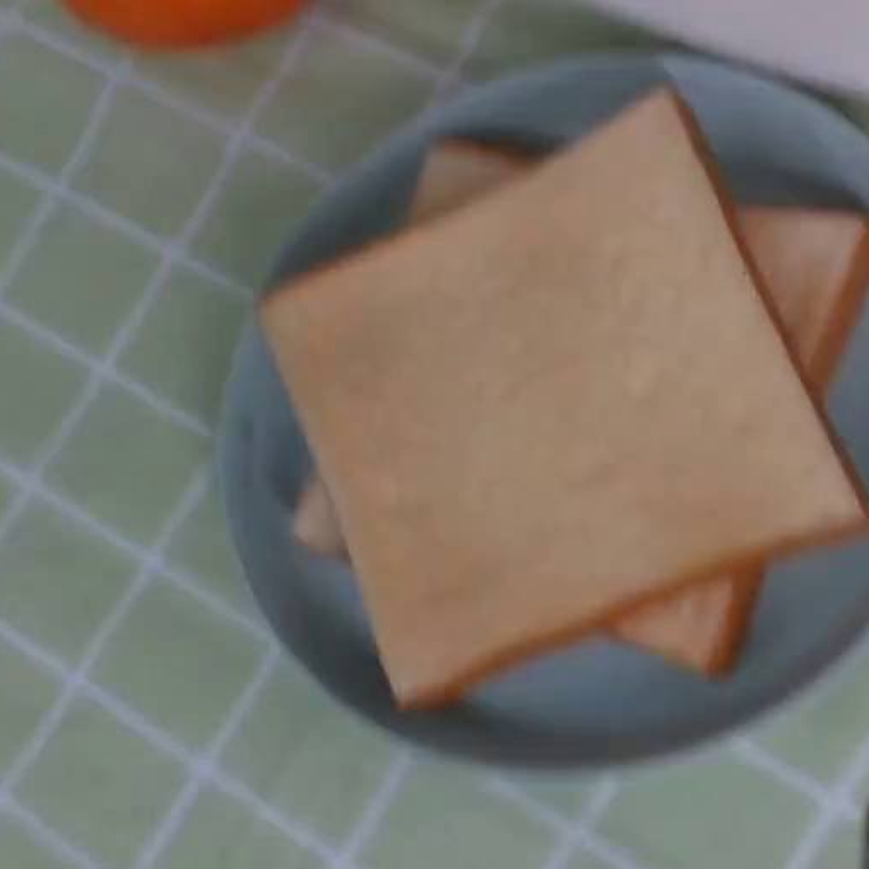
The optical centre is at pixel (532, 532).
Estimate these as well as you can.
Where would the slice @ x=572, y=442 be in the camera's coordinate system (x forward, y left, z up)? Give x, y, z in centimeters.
(35.4, -0.9, 2.1)
